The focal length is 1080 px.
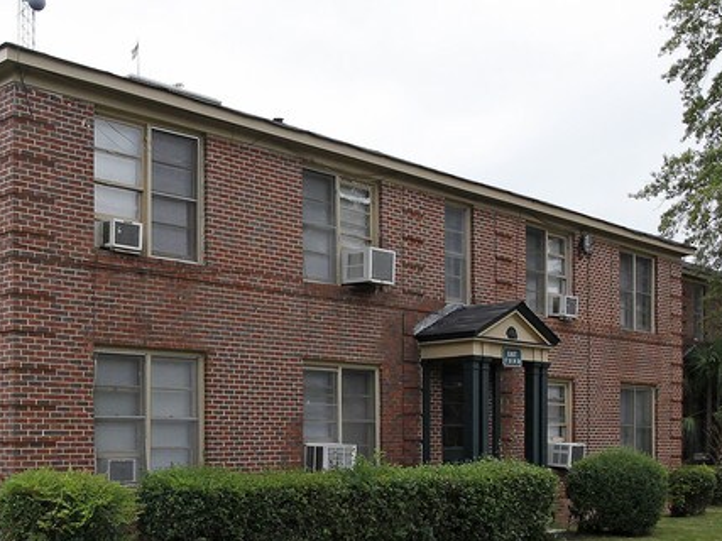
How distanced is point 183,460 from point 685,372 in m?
17.6

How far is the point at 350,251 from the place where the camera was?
49.2 feet

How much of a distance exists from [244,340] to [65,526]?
4271 millimetres

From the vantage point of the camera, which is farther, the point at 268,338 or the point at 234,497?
the point at 268,338

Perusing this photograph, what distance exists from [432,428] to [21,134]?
8.04 metres

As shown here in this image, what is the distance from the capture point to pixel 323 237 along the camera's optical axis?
15.0m

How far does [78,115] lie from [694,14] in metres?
17.7

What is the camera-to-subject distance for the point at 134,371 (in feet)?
39.3

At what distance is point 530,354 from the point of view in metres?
17.2

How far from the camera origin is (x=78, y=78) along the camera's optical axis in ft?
37.4

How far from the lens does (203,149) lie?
13.0 m

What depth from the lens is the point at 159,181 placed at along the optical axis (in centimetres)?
1261

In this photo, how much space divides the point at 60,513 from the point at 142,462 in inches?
96.0

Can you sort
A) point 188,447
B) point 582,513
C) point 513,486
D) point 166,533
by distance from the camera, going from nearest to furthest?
point 166,533
point 188,447
point 513,486
point 582,513

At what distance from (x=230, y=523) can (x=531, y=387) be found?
7870 millimetres

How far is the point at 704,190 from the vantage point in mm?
23362

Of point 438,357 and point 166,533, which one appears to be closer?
point 166,533

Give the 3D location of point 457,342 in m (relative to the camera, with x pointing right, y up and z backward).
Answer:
(1.34, -1.04, -15.74)

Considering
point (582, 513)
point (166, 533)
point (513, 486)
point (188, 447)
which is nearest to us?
point (166, 533)

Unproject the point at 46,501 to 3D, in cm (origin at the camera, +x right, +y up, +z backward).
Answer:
(-284, -209, -941)

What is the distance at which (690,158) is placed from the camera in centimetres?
2468

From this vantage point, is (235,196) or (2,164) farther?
(235,196)

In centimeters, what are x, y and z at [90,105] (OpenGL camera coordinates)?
(-297, 182, -1166)
